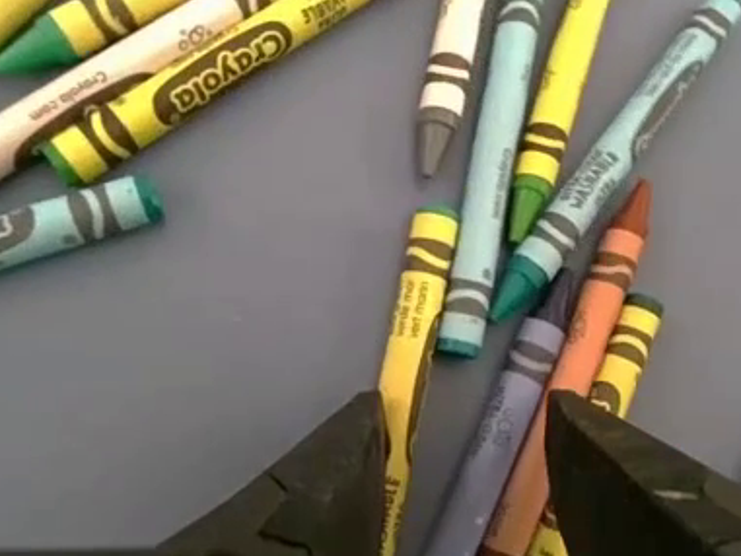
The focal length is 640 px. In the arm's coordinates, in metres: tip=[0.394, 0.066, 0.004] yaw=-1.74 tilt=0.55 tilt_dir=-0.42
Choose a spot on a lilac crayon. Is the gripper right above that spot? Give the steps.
Lilac crayon: at (487, 459)
Going straight down, the gripper lands at: (452, 430)
Error right in the picture ≈ 0.006 m
Error up in the picture ≈ -0.005 m
Picture right, in the arm's axes = (cos(yaw), sin(yaw)) = (cos(-1.74), sin(-1.74)) = (-0.168, -0.986)
Picture up, in the arm's axes = (-sin(yaw), cos(yaw)) = (0.986, -0.168)
Move = error right × picture right + error up × picture up = 0.006 × (-0.168, -0.986) + (-0.005) × (0.986, -0.168) = (-0.006, -0.005) m
Target = tip + move = (0.394, 0.066) + (-0.006, -0.005) = (0.388, 0.061) m
Length of the move = √((-0.006)² + (-0.005)²) = 0.008 m
Lined up (within 0.02 m)? 0.008 < 0.02, so yes
